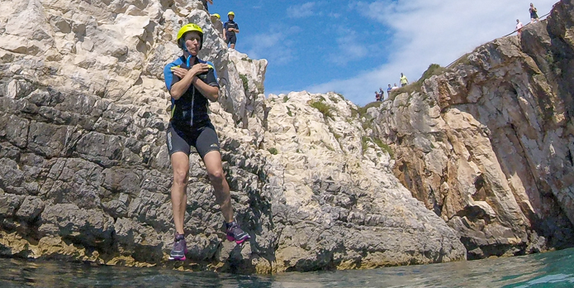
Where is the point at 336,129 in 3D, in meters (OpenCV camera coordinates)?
(1.67, -0.54, 17.71)

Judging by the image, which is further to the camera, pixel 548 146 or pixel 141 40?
pixel 548 146

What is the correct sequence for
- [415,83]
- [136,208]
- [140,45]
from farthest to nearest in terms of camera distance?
[415,83] > [140,45] > [136,208]

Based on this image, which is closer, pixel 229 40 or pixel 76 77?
pixel 76 77

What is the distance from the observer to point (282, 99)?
57.0 feet

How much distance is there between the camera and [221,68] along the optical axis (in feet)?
40.3

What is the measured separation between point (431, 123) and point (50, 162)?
15.5 metres

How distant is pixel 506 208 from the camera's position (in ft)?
60.7

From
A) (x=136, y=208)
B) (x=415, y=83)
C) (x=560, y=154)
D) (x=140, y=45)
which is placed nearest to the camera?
(x=136, y=208)

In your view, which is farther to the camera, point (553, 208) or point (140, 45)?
point (553, 208)

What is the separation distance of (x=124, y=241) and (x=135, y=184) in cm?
92

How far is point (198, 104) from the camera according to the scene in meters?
6.20

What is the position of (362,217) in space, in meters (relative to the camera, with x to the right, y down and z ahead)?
(1.87, 1.86, 13.24)

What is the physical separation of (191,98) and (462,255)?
11630 millimetres

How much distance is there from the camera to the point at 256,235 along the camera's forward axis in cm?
953

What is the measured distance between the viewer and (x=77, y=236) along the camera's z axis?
726 centimetres

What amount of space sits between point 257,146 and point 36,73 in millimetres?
5745

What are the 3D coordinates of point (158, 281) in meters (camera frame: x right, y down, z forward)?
(-1.51, 1.60, 5.69)

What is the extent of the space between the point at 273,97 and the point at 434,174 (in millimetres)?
6929

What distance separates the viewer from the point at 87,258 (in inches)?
288

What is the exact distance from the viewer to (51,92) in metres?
7.78

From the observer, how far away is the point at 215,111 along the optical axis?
36.7 ft

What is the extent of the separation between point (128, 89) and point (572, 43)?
14118mm
